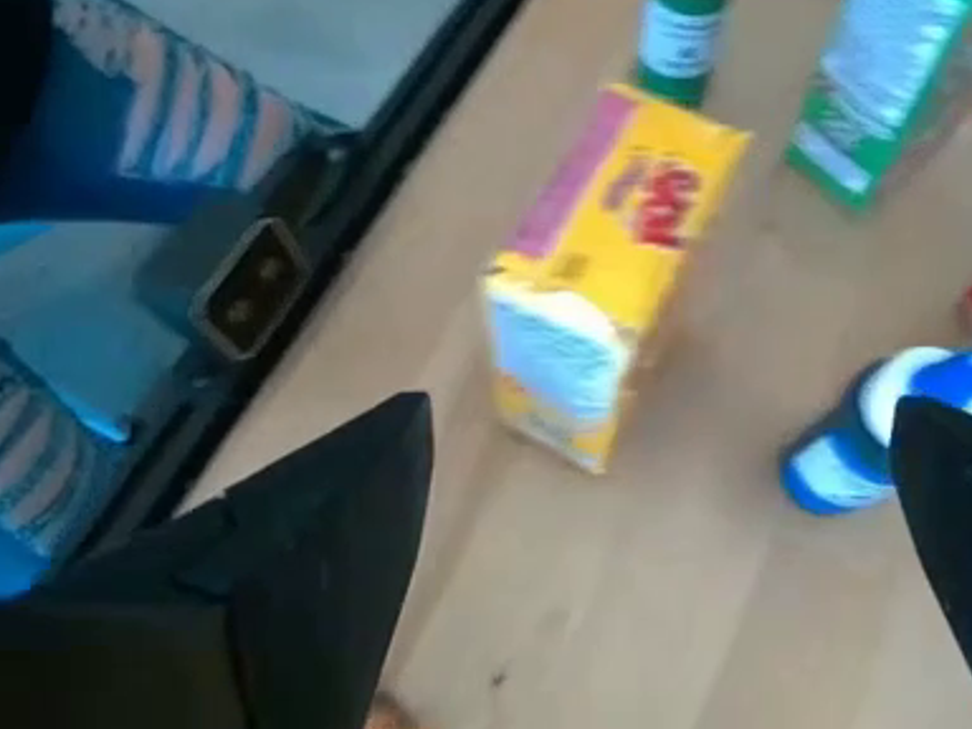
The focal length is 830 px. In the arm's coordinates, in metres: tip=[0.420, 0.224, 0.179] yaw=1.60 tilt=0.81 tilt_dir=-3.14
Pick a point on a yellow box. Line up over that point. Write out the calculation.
Yellow box: at (611, 272)
Going straight down, the gripper lands at: (611, 590)
Error right in the picture ≈ -0.005 m
Error up in the picture ≈ 0.057 m
Picture right, in the arm's axes = (cos(yaw), sin(yaw)) = (cos(1.60), sin(1.60)) = (-0.029, 1.000)
Picture up, in the arm's axes = (-sin(yaw), cos(yaw)) = (-1.000, -0.029)
Move = error right × picture right + error up × picture up = -0.005 × (-0.029, 1.000) + 0.057 × (-1.000, -0.029) = (-0.057, -0.007) m
New position = tip + move = (0.420, 0.224) + (-0.057, -0.007) = (0.363, 0.217) m
Length of the move = √((-0.057)² + (-0.007)²) = 0.057 m
Lined up already (within 0.02 m)? 0.057 ≥ 0.02, so no
